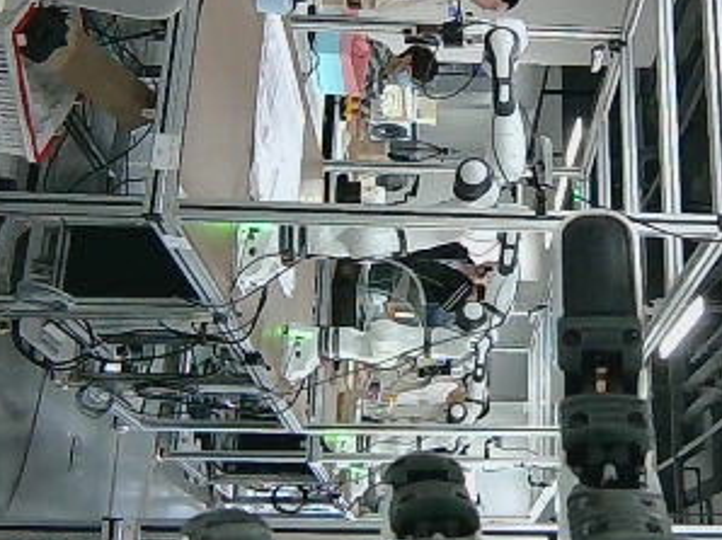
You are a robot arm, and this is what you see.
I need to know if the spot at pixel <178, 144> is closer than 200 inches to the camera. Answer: yes
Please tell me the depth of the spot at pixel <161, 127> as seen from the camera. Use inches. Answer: Close to 93.9 inches.
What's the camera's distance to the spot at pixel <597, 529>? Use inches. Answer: Roughly 7.6 inches.
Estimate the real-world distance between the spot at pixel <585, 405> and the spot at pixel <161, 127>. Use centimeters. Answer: 223.7 centimeters
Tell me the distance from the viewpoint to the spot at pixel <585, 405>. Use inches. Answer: Around 8.7 inches.
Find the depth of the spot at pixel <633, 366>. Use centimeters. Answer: Roughly 22.8 centimeters from the viewpoint.
